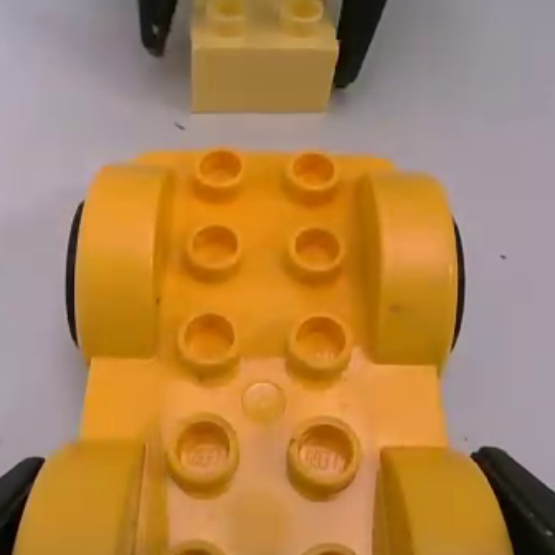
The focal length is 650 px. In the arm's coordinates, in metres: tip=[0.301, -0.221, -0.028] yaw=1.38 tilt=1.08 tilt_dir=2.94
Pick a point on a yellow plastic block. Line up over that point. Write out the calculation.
Yellow plastic block: pixel (263, 32)
Where the gripper would land: (260, 491)
Offset right in the picture ≈ 0.002 m
Offset up in the picture ≈ 0.092 m
Picture right, in the arm's axes = (cos(yaw), sin(yaw)) = (cos(1.38), sin(1.38)) = (0.190, 0.982)
Picture up, in the arm's axes = (-sin(yaw), cos(yaw)) = (-0.982, 0.190)
Move = offset right × picture right + offset up × picture up = 0.002 × (0.190, 0.982) + 0.092 × (-0.982, 0.190) = (-0.090, 0.019) m
Goal = tip + move = (0.301, -0.221) + (-0.090, 0.019) = (0.211, -0.202) m
Length of the move = √((-0.090)² + 0.019²) = 0.092 m
Lined up already (within 0.02 m)? 0.092 ≥ 0.02, so no
